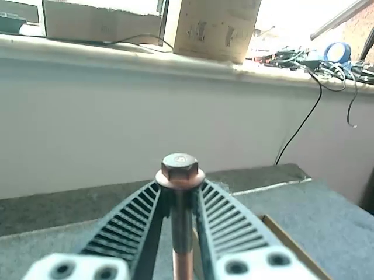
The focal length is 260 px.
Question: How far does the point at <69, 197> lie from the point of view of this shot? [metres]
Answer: 0.50 metres

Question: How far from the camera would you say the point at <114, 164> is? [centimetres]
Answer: 53 centimetres

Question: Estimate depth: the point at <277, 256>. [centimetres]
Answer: 7 centimetres

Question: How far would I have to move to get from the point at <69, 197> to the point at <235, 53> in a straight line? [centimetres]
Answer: 46 centimetres

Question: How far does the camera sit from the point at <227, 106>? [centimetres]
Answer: 62 centimetres

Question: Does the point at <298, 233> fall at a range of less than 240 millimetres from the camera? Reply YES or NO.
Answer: NO

